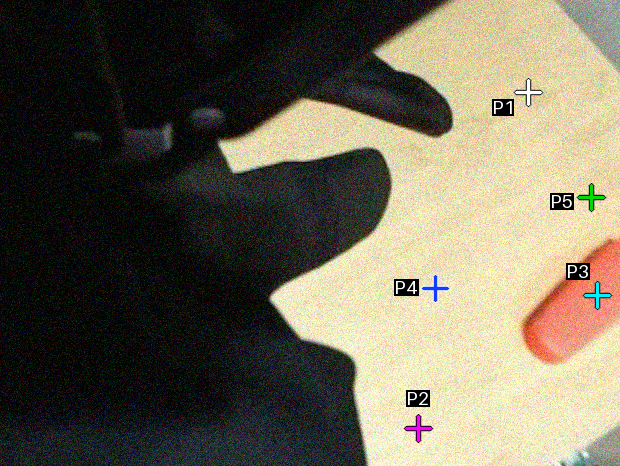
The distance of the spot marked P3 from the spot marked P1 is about 18 centimeters.
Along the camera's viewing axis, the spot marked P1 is 70 centimeters out.
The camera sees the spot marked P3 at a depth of 60 centimeters.
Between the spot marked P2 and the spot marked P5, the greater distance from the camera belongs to the spot marked P5.
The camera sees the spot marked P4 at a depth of 59 centimeters.
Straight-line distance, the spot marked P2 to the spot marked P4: 10 centimeters.
